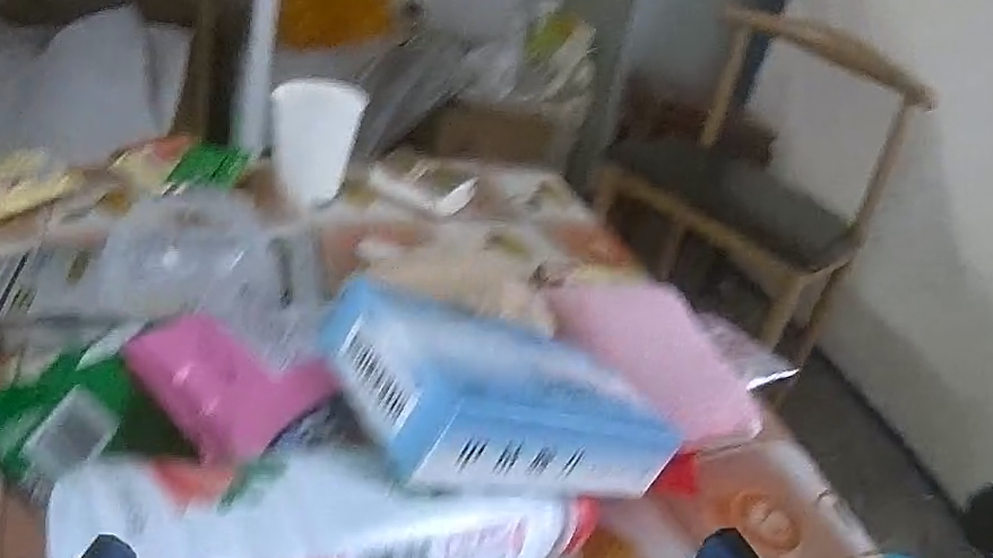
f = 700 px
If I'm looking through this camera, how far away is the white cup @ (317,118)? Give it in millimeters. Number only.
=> 500
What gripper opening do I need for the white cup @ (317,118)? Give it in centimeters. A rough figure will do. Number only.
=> 6
